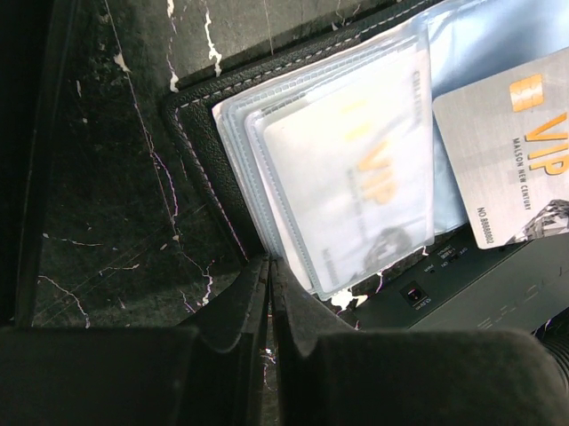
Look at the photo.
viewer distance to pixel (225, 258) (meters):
0.15
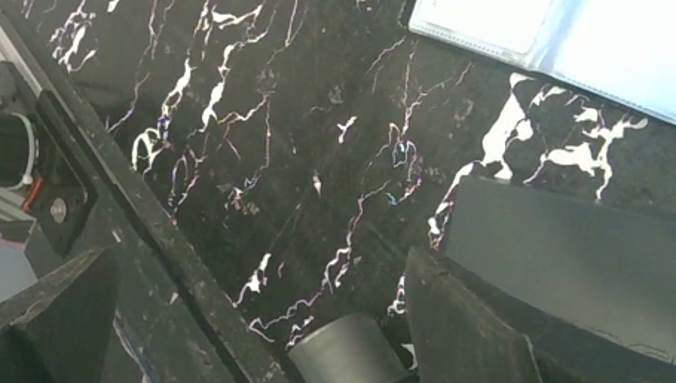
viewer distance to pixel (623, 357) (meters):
0.09
